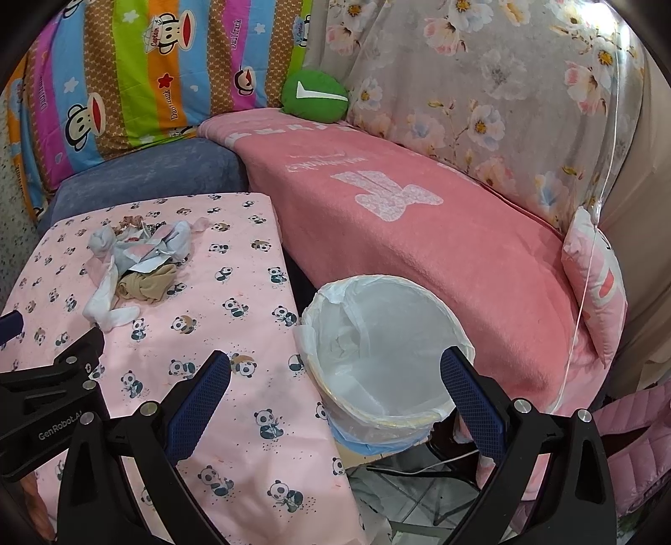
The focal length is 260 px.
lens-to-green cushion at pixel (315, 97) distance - 41 inches
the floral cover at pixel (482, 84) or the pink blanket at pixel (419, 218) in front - The pink blanket
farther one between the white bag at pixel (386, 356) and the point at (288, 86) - The point at (288, 86)
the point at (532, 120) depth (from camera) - 22 inches
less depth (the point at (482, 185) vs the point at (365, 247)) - The point at (365, 247)
